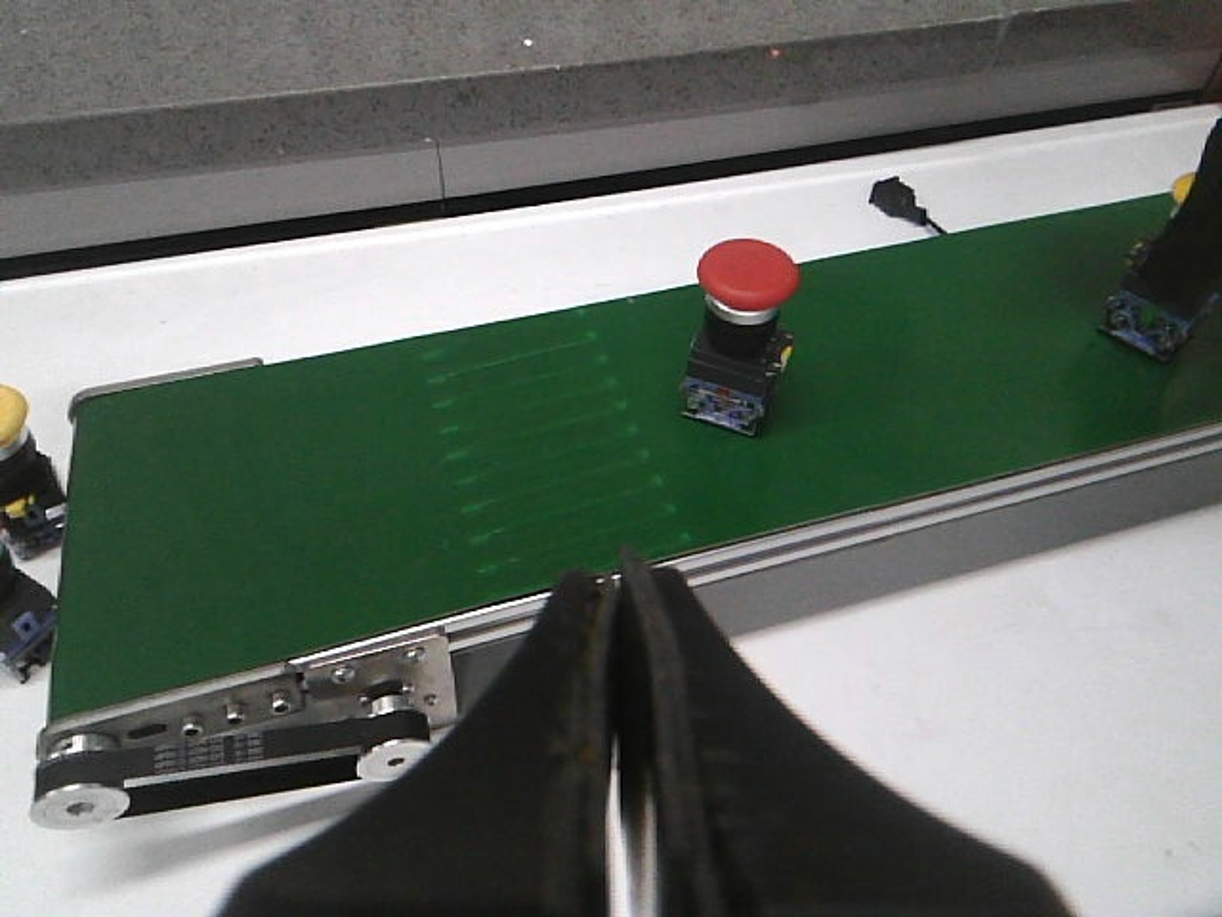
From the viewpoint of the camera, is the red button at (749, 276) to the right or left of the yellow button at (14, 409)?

right

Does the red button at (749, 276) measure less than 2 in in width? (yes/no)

yes

